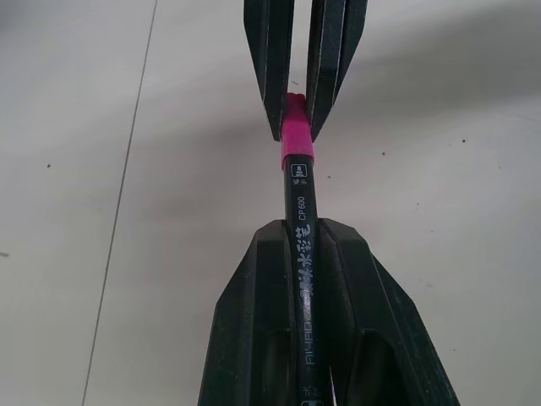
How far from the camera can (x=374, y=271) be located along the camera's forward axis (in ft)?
0.222

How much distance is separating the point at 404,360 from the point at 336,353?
0.015 metres

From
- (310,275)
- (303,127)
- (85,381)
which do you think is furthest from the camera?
(85,381)

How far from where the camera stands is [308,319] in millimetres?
75

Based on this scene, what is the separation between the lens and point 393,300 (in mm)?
64

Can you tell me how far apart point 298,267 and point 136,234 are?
170 mm

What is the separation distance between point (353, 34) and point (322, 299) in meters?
0.077

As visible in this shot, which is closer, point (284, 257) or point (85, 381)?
point (284, 257)

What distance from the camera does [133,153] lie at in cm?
25.4

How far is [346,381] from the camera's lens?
6.3cm

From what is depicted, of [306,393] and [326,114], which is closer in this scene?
[306,393]

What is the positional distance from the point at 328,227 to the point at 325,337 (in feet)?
0.085

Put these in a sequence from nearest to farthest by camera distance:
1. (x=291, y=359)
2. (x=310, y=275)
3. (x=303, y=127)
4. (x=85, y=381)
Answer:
(x=291, y=359), (x=310, y=275), (x=303, y=127), (x=85, y=381)

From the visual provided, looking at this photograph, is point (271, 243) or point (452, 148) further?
point (452, 148)

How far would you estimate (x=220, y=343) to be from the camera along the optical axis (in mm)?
59

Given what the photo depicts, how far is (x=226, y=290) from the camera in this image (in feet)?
0.226

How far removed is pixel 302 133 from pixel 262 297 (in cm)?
6.5

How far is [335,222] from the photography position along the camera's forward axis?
91mm

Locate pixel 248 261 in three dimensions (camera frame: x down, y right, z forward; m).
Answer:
(0.013, -0.005, 0.073)

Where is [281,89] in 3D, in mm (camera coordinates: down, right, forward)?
(-39, 3, 111)

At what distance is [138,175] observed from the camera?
0.798 feet

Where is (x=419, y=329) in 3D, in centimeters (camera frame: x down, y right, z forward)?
(2.3, 2.7, 6.1)
